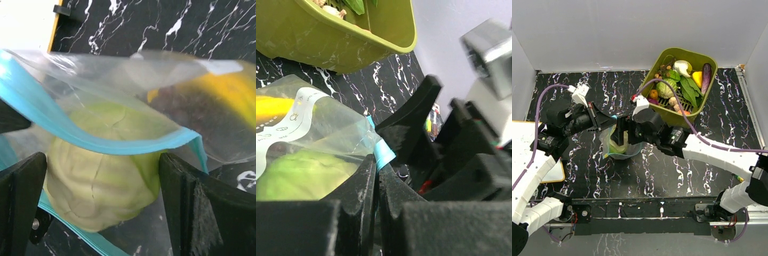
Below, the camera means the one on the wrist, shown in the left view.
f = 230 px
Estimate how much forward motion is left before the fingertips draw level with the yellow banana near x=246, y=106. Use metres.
0.117 metres

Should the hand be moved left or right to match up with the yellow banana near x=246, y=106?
right

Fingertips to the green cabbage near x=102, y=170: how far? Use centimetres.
2.1 centimetres

